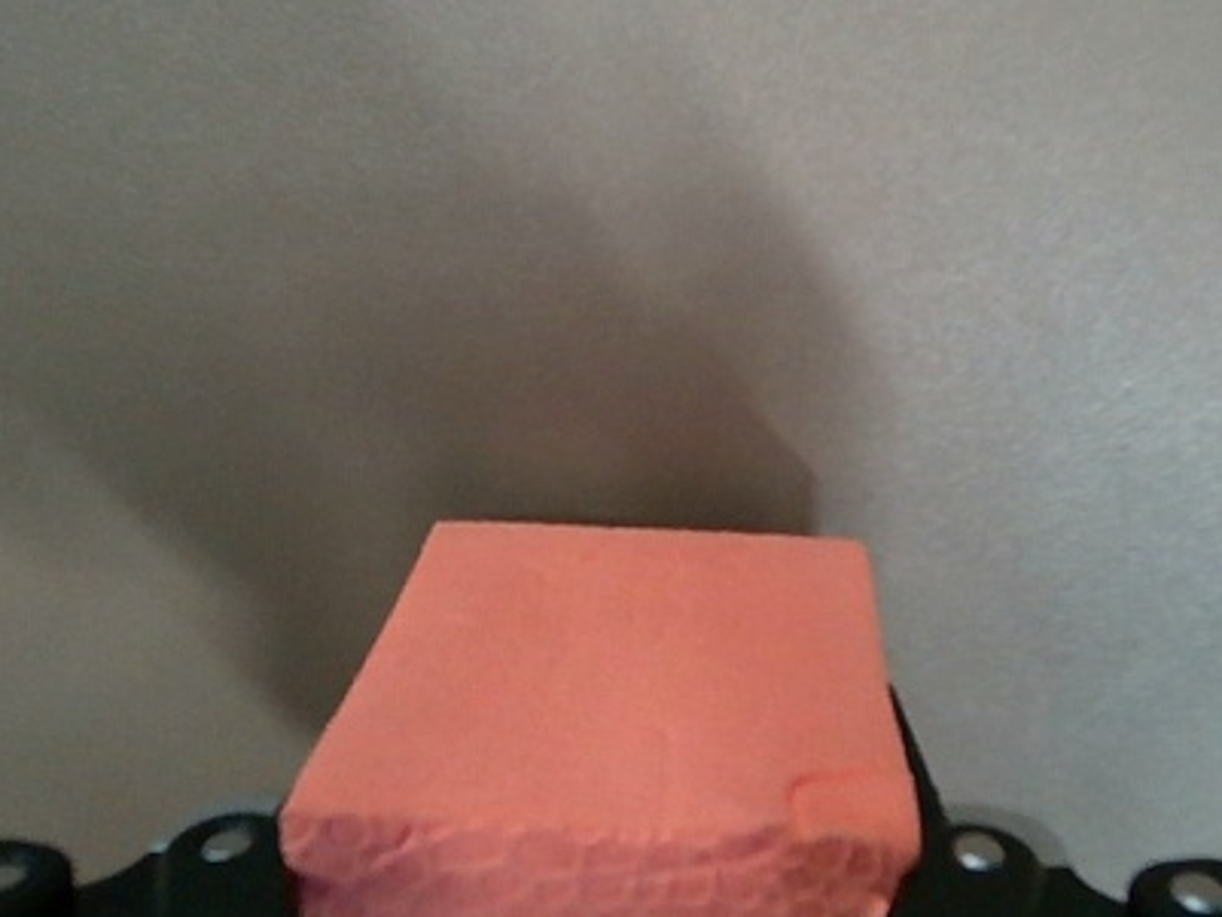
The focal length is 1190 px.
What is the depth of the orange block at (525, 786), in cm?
11.5
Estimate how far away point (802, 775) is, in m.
0.116
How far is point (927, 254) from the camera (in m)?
0.162
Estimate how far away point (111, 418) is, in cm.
16.7
